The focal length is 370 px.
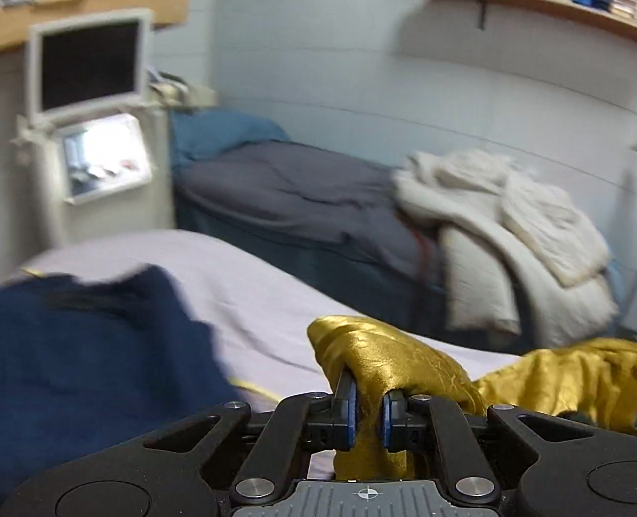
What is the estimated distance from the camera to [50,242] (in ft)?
2.470

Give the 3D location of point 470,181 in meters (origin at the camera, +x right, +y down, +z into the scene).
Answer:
(0.411, -0.216, 0.949)

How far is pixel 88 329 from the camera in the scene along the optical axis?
15.63 inches

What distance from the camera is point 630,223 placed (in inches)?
40.09

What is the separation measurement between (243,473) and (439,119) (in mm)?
1554

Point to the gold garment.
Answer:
[400, 354]

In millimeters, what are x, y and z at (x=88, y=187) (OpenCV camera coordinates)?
(-557, -178, 764)

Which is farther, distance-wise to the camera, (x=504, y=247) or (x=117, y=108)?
(x=117, y=108)

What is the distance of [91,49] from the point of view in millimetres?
743

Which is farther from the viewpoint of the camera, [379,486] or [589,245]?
[589,245]

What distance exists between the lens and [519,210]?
79.6 centimetres

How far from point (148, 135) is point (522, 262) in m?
0.940

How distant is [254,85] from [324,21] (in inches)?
22.73

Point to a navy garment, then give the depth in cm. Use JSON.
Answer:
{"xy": [75, 364], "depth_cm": 34.5}

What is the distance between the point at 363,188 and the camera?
1208mm

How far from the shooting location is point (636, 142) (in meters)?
0.915

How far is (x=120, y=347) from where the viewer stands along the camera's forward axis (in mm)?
395

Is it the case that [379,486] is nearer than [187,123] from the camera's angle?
Yes

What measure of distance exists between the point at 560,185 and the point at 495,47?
0.594 m
